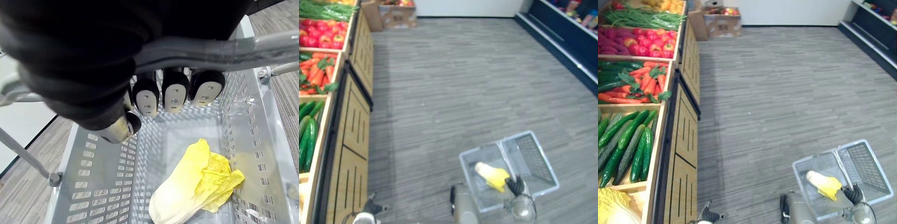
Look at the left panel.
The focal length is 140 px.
### dist the spot at x=91, y=193 to the plastic basket @ x=94, y=187? Reply in plain English.
Around 0.9 cm.

### Need depth of the spot at x=91, y=193 from the camera. Reply in plain English.
Maybe 21.7 cm.

### Is the plastic basket @ x=94, y=187 farther from the camera than the spot at x=265, y=175, or is it the other way around? Reply in plain English.
That's the plastic basket @ x=94, y=187.

### Depth estimate for the spot at x=124, y=188, please. Reply in plain English.
29.9 cm, roughly.

### What is the distance between the camera and the spot at x=228, y=61? Reply in plain English.
It's roughly 6.3 cm from the lens.

### Work out whether the spot at x=133, y=159 or the spot at x=102, y=162 is the more distant one. Reply in plain English.
It's the spot at x=133, y=159.

### In the actual world, the spot at x=228, y=61 is how far from the spot at x=265, y=175? Reply in plain English.
That's roughly 12.5 cm.

### how far between the spot at x=124, y=188 and the spot at x=102, y=162
Reply in plain English.
My estimate is 9.4 cm.

